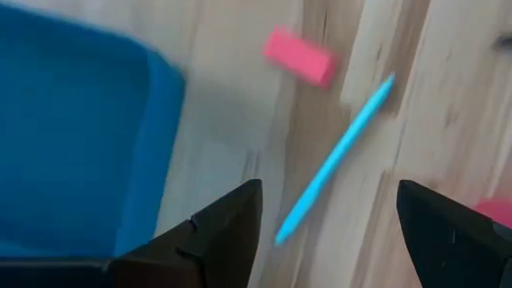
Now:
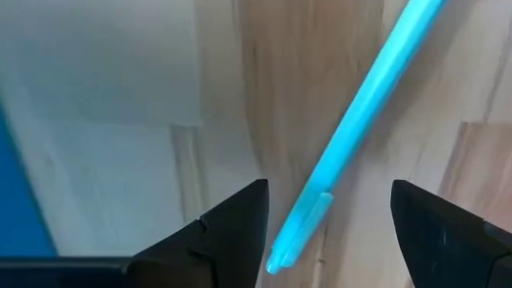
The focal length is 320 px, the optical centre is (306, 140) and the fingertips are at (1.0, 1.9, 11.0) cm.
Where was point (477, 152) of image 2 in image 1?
[390, 188]
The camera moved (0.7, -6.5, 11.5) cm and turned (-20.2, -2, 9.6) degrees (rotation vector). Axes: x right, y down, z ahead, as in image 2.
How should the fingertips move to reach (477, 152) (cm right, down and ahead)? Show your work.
Match in image 1: (390, 188)
Lens distortion: small
With the camera's turn undone = (390, 188) rotated by (20.2, 2, -9.6) degrees = (401, 58)
Disparity in y = 58 − 152 = -94 px
Pixels from centre = 58 − 140 = -82 px
Depth = (focal length × move down − pixels from centre × move ahead) / disparity = (320 × (-6.5) − (-82) × 11.5) / (-94) = (-2080 − (-943)) / (-94) = -1137 / (-94) = 12.1 cm
Right of the camera = (x − centre x) × depth / focal length = (477 − 306) × 12.1 / 320 = 6.5 cm
Down from the camera = (y − centre y) × depth / focal length = (152 − 140) × 12.1 / 320 = 0.5 cm
From the fingertips = (right, down, depth) − fingertips = (6.5, 0.5, 12.1) − (1.0, 1.9, 11.0) = (5.5, -1.4, 1.1) cm
Between the fingers? no
